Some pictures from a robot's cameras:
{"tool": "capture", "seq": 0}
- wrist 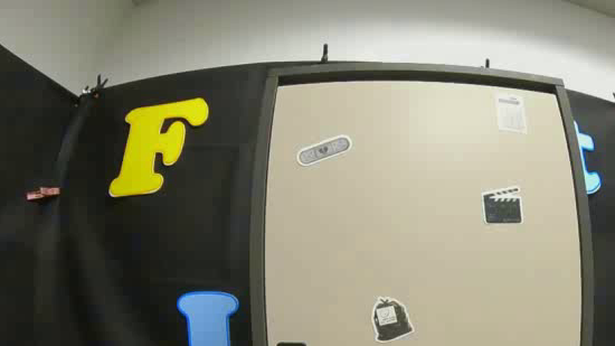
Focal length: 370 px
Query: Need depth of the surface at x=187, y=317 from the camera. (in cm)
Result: 79.1 centimeters from the camera.
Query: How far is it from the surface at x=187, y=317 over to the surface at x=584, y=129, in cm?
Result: They're about 131.0 centimeters apart.
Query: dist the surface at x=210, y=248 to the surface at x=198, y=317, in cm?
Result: About 19.1 centimeters.
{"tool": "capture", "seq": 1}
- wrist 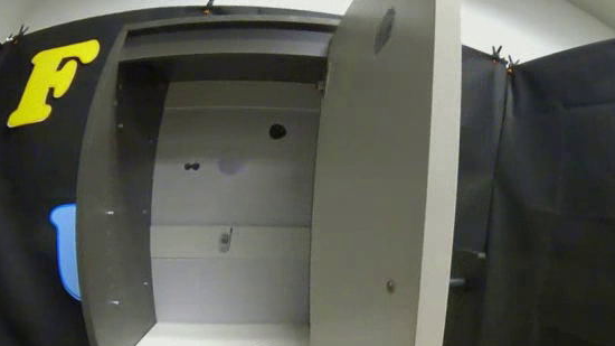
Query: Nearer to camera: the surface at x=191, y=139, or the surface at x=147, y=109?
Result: The surface at x=147, y=109 is in front.
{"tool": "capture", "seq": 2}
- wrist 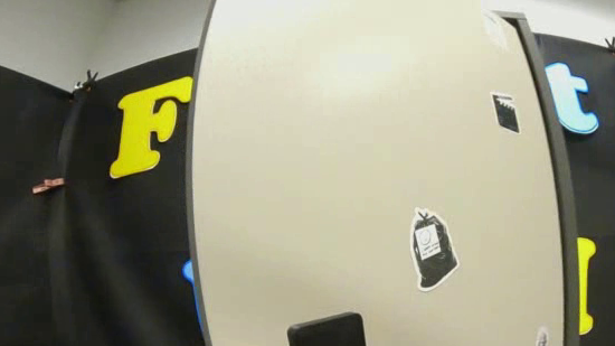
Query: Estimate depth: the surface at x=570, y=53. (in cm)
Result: Around 89.7 centimeters.
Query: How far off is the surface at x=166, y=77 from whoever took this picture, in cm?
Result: The camera is 100.9 centimeters from the surface at x=166, y=77.
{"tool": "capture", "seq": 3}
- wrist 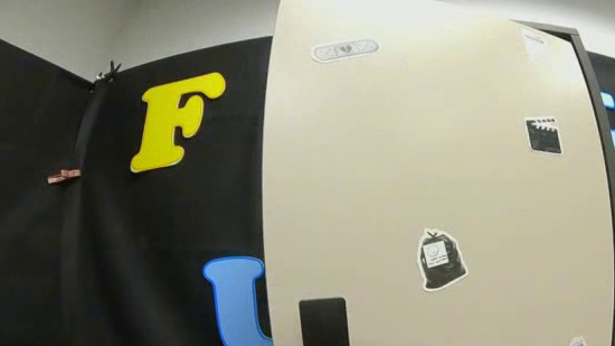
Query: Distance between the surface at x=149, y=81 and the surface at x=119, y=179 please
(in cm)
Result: Straight line: 35.0 centimeters.
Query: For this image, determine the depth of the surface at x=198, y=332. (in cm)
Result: Close to 76.1 centimeters.
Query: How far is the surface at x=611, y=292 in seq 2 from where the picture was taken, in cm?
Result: The depth is 67.9 centimeters.
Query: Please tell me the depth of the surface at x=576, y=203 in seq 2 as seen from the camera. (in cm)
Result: It's 76.6 centimeters away.
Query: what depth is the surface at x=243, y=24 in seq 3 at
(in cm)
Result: 110.2 centimeters or so.
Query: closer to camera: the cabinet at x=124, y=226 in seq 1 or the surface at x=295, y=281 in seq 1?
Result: The cabinet at x=124, y=226 in seq 1 is nearer.
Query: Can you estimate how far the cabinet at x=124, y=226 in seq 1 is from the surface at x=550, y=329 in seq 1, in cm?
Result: It comes to 106.7 centimeters.
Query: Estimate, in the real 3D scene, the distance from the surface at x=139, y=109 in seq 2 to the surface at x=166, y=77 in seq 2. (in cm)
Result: Somewhere around 12.4 centimeters.
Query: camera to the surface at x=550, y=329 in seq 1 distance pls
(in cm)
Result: It's 74.5 centimeters away.
